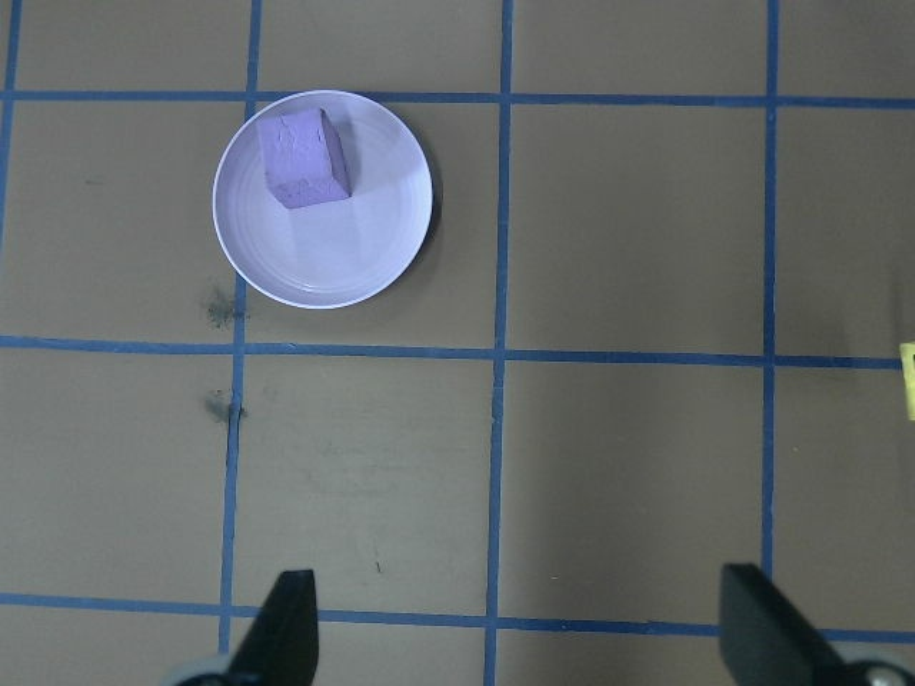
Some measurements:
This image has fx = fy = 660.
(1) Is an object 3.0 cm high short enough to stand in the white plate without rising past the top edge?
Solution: no
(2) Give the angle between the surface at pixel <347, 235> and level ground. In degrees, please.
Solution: 1
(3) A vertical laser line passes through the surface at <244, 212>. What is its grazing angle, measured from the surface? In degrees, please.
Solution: 64
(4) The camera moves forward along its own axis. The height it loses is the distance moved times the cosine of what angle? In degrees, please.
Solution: 4
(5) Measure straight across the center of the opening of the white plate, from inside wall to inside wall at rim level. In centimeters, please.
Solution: 18.8
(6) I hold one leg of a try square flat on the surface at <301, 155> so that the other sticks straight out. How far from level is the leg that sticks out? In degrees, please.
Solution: 89
